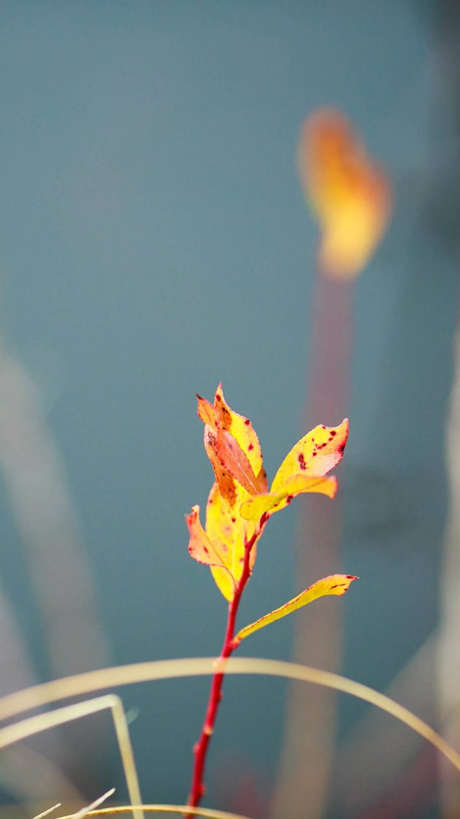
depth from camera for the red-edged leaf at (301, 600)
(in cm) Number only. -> 21.4
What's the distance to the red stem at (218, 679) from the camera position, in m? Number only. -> 0.216
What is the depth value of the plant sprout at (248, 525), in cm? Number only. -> 22.8
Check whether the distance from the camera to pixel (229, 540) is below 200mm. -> Nope
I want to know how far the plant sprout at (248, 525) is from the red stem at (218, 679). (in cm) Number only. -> 4.2
